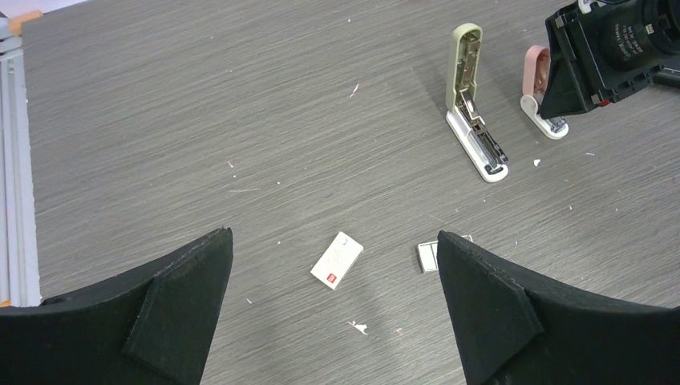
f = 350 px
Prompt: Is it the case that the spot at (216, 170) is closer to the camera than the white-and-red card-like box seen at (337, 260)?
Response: no

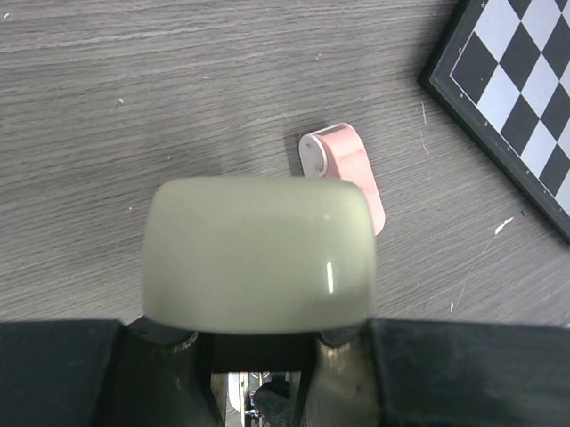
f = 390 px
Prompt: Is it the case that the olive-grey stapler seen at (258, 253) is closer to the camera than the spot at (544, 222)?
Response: yes

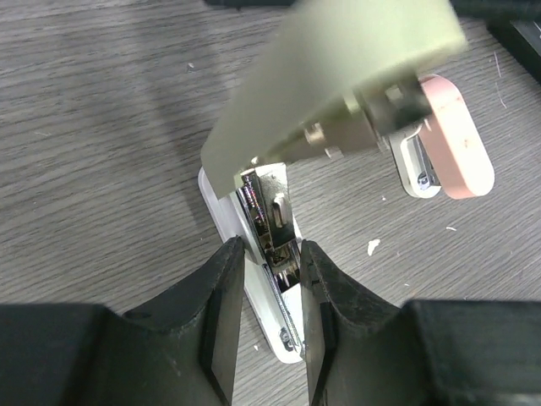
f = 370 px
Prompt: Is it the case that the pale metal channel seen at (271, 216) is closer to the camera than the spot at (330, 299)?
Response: no

